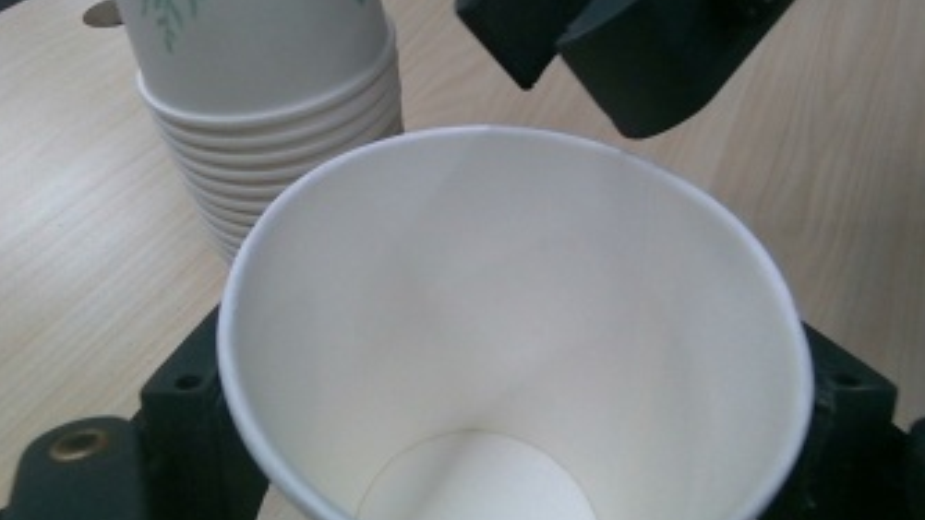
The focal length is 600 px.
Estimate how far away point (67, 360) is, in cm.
22.7
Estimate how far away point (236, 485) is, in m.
0.073
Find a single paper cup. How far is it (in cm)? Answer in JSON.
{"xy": [513, 388], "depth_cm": 11.7}
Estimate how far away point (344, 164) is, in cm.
8.1
